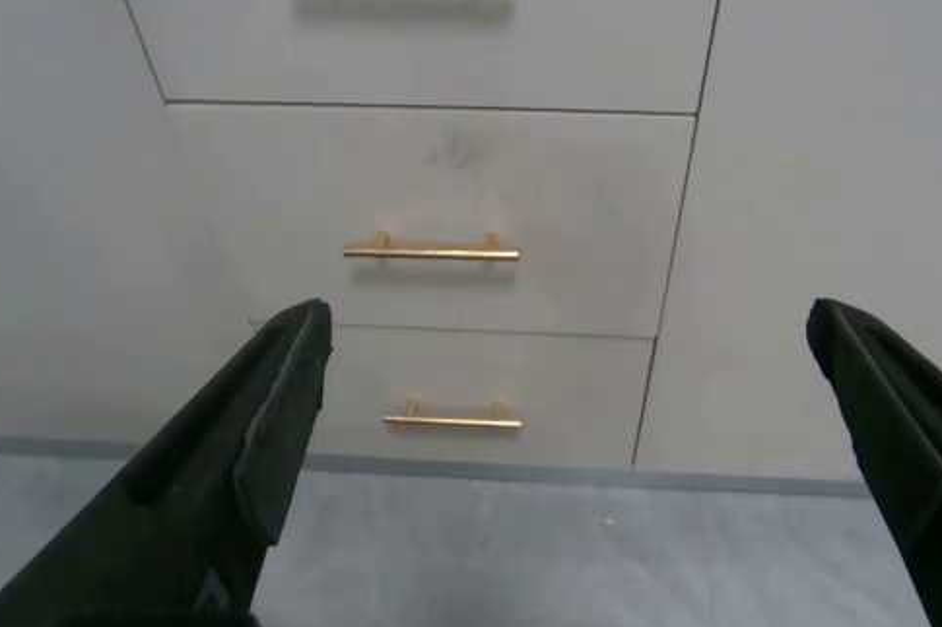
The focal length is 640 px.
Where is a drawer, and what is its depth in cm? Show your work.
Position in the image: (441, 43)
Endpoints: (146, 47), (706, 47)
Apparent size = 706 − 146 = 560 px
Real size ≈ 40.5 cm
Distance from the camera = focal length × real size / apparent size = 640 × 40.5 / 560 = 46.3 cm
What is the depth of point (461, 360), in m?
0.679
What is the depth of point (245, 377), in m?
0.112
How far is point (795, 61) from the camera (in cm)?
45.4
